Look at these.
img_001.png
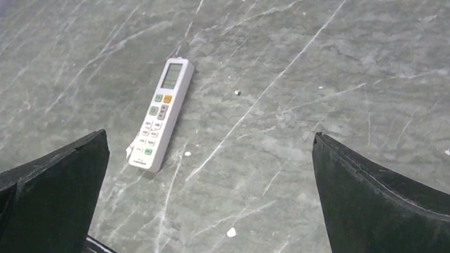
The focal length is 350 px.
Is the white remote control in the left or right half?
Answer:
left
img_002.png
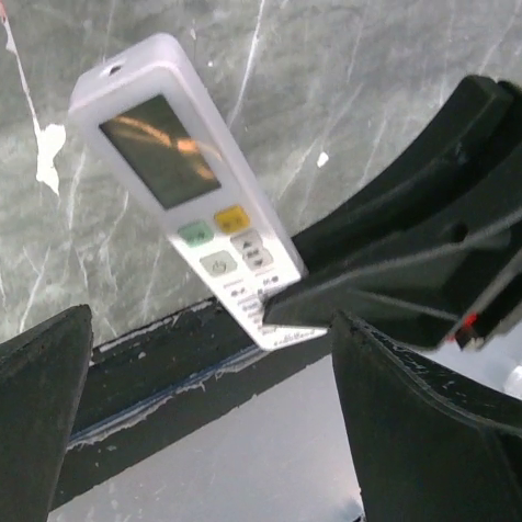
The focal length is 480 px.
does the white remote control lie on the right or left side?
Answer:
left
